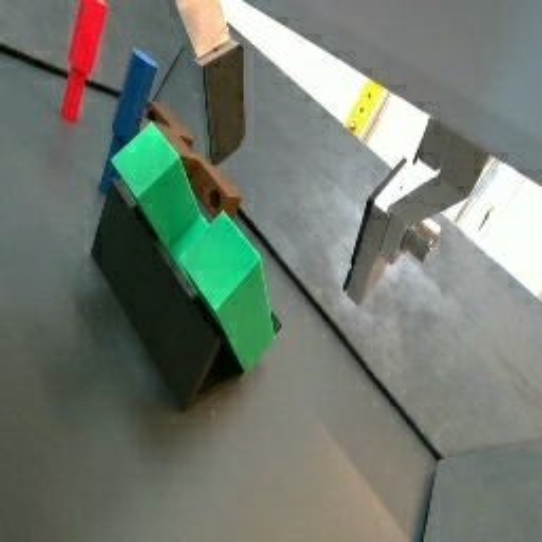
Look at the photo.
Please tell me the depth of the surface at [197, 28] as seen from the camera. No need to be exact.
13 centimeters from the camera.
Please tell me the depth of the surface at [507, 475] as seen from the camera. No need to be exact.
29 centimeters from the camera.
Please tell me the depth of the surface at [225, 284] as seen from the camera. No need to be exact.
16 centimeters from the camera.
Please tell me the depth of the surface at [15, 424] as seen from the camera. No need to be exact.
15 centimeters from the camera.
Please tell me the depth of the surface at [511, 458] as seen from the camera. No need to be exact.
31 centimeters from the camera.
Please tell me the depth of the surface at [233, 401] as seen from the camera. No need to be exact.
23 centimeters from the camera.
